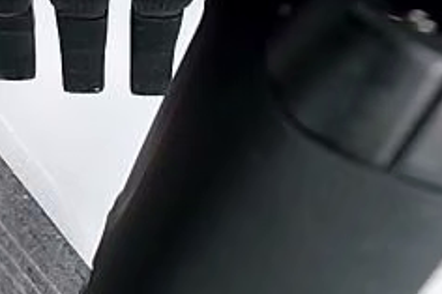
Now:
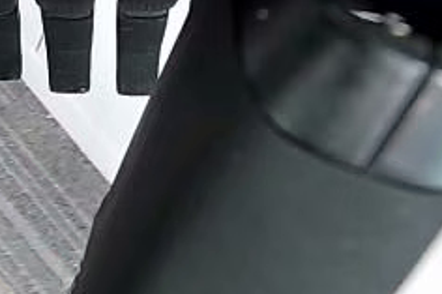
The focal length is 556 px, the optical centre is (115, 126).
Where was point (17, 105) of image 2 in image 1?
out of view
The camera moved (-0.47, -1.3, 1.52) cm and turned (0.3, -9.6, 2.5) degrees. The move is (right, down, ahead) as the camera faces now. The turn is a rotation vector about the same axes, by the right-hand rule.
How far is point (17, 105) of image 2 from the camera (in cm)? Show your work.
In image 1: out of view, so can't triangulate
Depth by eye ≈ 62.3 cm
